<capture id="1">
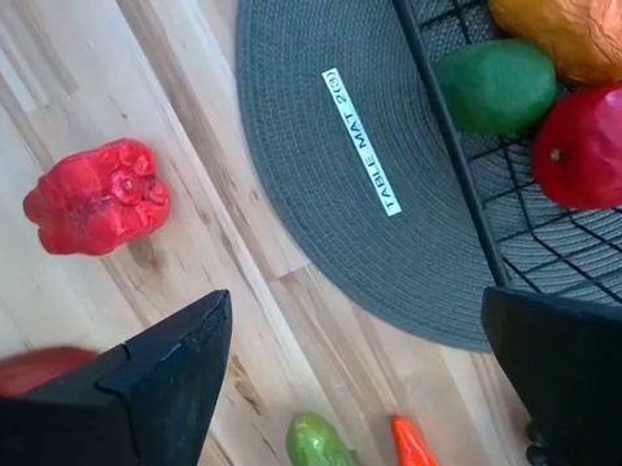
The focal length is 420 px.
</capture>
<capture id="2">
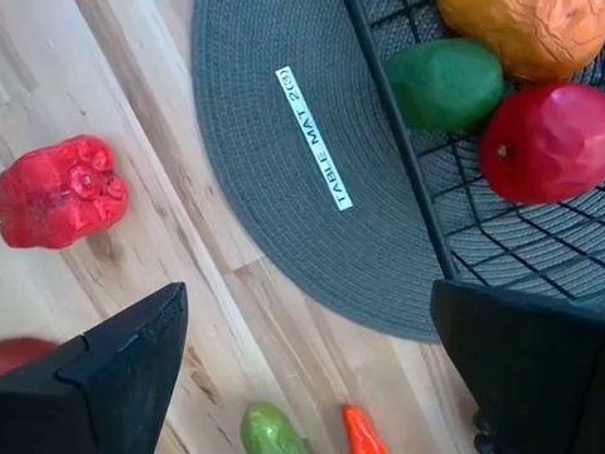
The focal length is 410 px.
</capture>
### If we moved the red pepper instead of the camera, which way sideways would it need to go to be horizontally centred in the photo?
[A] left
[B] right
[B] right

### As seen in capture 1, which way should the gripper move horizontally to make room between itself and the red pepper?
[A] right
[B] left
[A] right

